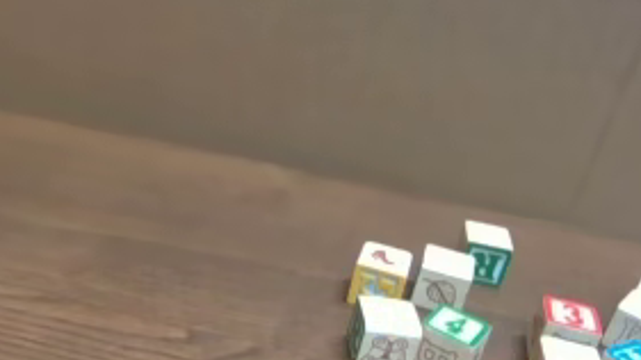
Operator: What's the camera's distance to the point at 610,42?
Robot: 590 mm.
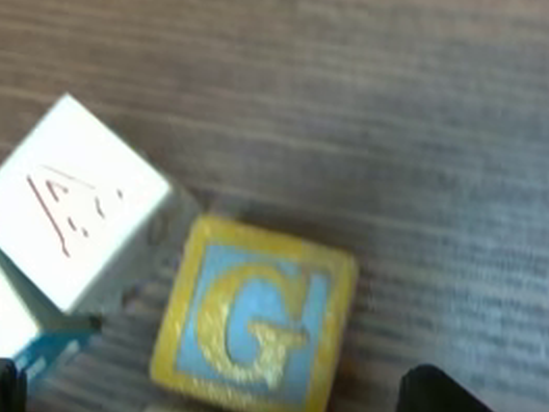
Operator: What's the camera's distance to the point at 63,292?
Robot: 122 mm.
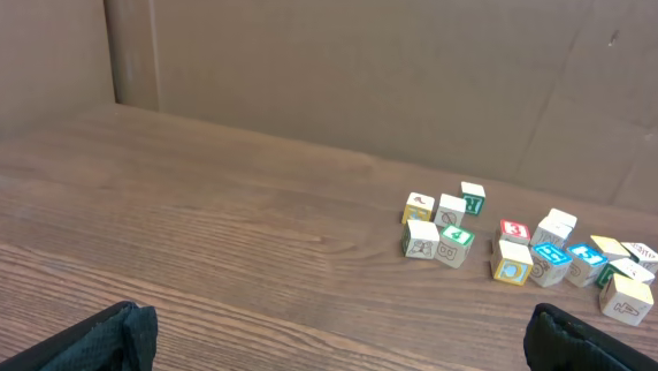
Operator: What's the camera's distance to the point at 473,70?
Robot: 553 mm.
